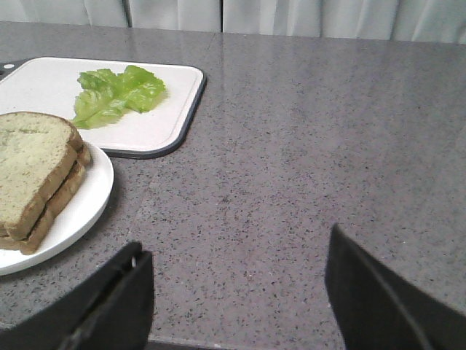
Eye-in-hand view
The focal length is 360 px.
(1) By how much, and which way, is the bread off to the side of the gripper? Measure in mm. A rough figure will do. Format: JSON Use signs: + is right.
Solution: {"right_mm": -179}
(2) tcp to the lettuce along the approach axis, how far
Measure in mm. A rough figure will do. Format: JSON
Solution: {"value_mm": 406}
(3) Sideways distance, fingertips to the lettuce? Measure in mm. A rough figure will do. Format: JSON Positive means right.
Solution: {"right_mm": -165}
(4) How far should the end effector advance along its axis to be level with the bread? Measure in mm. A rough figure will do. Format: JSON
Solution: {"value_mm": 197}
